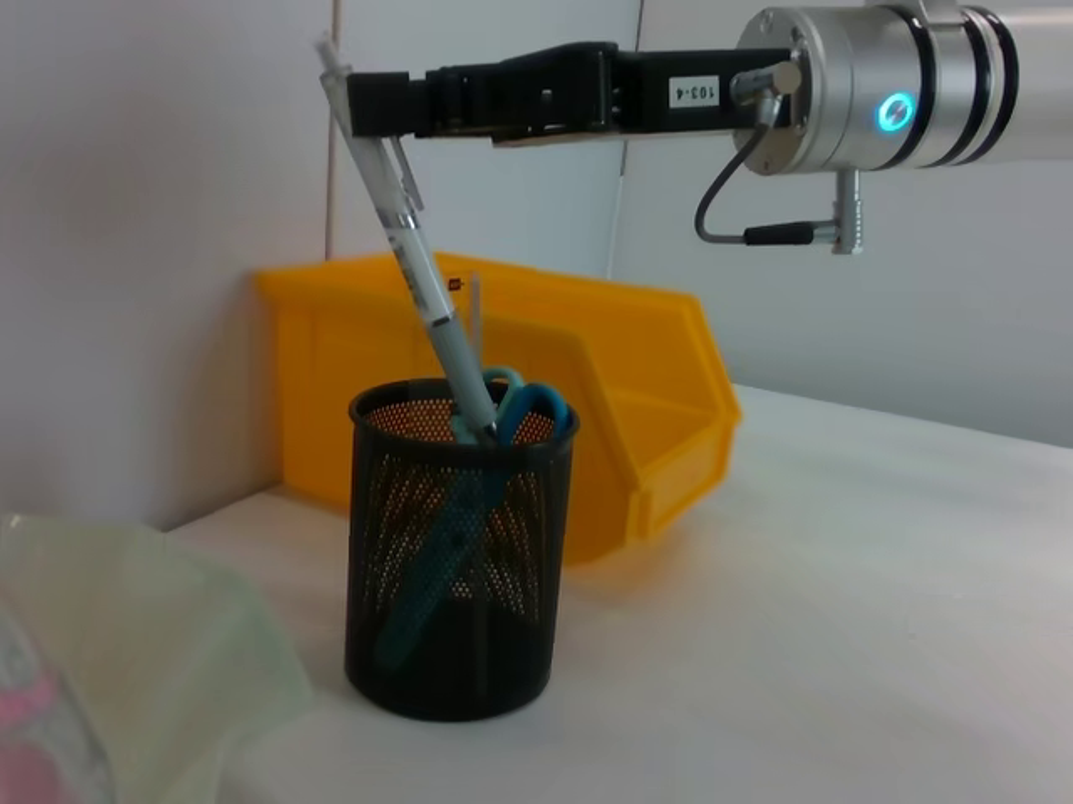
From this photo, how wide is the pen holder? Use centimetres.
7.6 cm

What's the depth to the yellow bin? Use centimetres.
56.1 cm

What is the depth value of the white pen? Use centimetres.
33.2 cm

